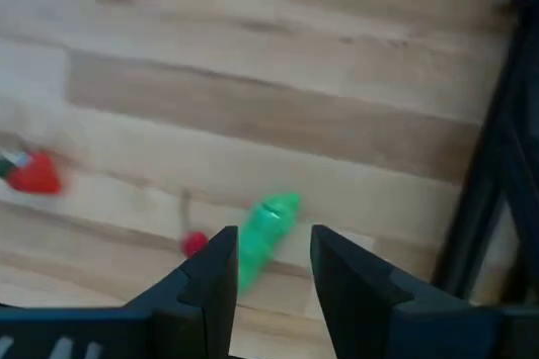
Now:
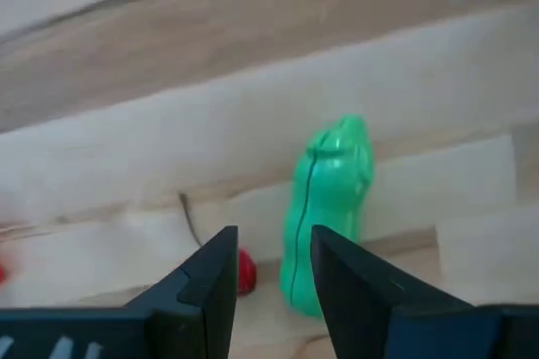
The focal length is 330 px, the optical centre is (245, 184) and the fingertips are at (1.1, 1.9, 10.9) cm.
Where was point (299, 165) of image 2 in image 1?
[255, 206]
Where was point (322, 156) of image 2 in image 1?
[269, 209]
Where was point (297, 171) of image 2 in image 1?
[253, 208]
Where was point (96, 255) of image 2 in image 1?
[122, 202]
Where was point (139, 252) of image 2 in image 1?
[148, 212]
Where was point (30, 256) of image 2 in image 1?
[82, 185]
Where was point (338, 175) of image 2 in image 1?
[269, 222]
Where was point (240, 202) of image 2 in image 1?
[218, 210]
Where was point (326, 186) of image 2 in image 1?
[265, 226]
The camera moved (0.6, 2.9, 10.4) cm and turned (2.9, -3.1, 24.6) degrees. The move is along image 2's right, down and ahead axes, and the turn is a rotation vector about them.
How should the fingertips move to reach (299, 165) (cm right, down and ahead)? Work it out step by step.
In image 1: (255, 206)
Lens distortion: small
Without the rotation = (255, 206) rotated by (-2.9, 3.1, -24.6) degrees = (284, 212)
Shift in y = 212 - 165 = 47 px
Pixels from centre = 212 - 184 = 28 px
Depth = (focal length · move down - pixels from centre · move ahead) / shift = (330 · 2.9 - 28 · 10.4) / 47 = (957 - 291.2) / 47 = 665.8 / 47 = 14.2 cm
Right of the camera = (x - centre x) · depth / focal length = (299 - 245) · 14.2 / 330 = 2.3 cm
Down from the camera = (y - centre y) · depth / focal length = (165 - 184) · 14.2 / 330 = -0.8 cm
From the fingertips = (right, down, depth) - fingertips = (2.3, -0.8, 14.2) - (1.1, 1.9, 10.9) = (1.2, -2.7, 3.3) cm
Would the fingertips close on that exact spot? no
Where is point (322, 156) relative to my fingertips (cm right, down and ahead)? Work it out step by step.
In image 1: (269, 209)
Lens distortion: small
Without the rotation = (269, 209) rotated by (-2.9, 3.1, -24.6) degrees = (299, 209)
Shift in y = 209 - 156 = 53 px
Pixels from centre = 209 - 184 = 25 px
Depth = (focal length · move down - pixels from centre · move ahead) / shift = (330 · 2.9 - 25 · 10.4) / 53 = (957 - 260) / 53 = 697 / 53 = 13.2 cm
Right of the camera = (x - centre x) · depth / focal length = (322 - 245) · 13.2 / 330 = 3.1 cm
Down from the camera = (y - centre y) · depth / focal length = (156 - 184) · 13.2 / 330 = -1.1 cm
From the fingertips = (right, down, depth) - fingertips = (3.1, -1.1, 13.2) - (1.1, 1.9, 10.9) = (2.0, -3.0, 2.3) cm
Would the fingertips close on that exact spot? no
